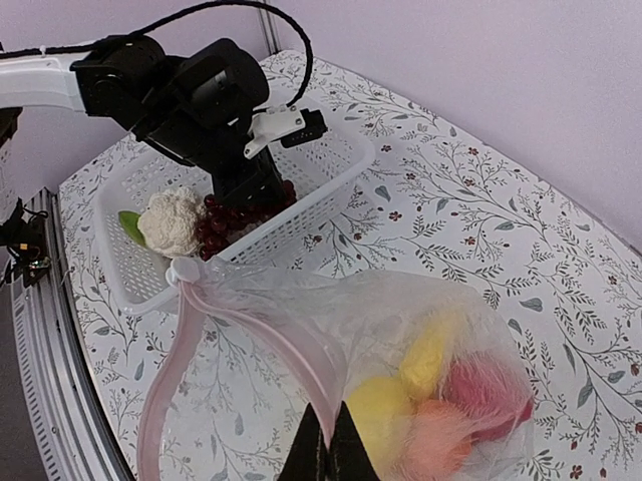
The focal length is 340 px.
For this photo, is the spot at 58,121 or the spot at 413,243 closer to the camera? spot at 413,243
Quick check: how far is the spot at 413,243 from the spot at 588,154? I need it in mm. 300
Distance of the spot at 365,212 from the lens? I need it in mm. 468
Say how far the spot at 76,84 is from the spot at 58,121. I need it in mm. 569
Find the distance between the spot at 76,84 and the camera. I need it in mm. 229
